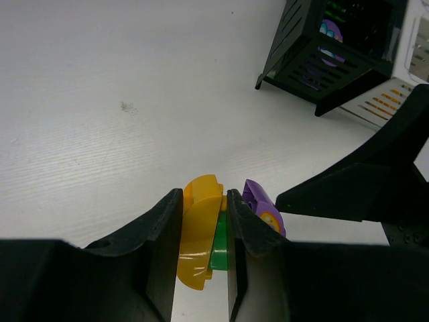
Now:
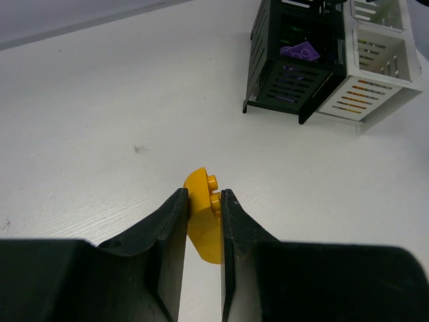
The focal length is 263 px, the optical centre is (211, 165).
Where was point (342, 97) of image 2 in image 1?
[373, 98]
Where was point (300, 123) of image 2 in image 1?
[317, 114]
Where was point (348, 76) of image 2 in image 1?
[392, 77]
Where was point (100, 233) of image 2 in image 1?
[66, 195]
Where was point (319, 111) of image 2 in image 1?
[341, 106]
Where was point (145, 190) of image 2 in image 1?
[126, 156]
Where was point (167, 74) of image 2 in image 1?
[177, 21]
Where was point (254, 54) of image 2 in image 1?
[285, 20]
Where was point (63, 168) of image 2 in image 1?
[33, 111]
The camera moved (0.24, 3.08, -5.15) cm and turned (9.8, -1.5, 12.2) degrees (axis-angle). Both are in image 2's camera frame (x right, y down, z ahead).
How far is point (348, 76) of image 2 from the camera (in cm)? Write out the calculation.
In image 1: (392, 77)
Lens distortion: small
Corrected for the turn = (392, 77) rotated by (-9.8, 1.5, -12.2) degrees = (375, 88)
Parallax in x = 375 - 348 = 27 px
Pixels from centre = 375 - 211 = 164 px
Depth = (focal length * move right - pixels from centre * move ahead) / parallax = (263 * 0.24 - 164 * (-5.15)) / 27 = (63.12 - (-844.6)) / 27 = 907.72 / 27 = 33.6 cm
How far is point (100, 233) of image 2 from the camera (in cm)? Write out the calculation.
In image 1: (66, 195)
Lens distortion: small
Corrected for the turn = (66, 195) rotated by (-9.8, 1.5, -12.2) degrees = (83, 272)
Parallax in y = 272 - 233 = 39 px
Pixels from centre = 272 - 165 = 107 px
Depth = (focal length * move down - pixels from centre * move ahead) / parallax = (263 * 3.08 - 107 * (-5.15)) / 39 = (810.04 - (-551.05)) / 39 = 1361.09 / 39 = 34.9 cm
